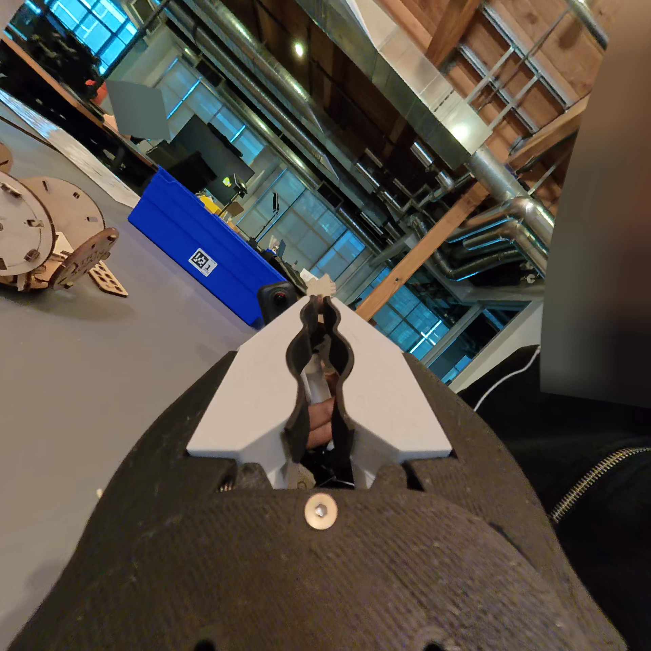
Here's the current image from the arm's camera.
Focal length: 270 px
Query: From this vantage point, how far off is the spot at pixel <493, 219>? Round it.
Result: Maybe 251 cm.
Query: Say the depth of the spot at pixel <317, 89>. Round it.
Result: It's 423 cm away.
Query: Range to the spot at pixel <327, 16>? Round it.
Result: Close to 229 cm.
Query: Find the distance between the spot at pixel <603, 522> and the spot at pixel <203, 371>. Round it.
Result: Roughly 32 cm in a straight line.
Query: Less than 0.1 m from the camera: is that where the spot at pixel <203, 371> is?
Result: No
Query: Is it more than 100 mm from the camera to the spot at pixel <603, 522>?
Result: Yes
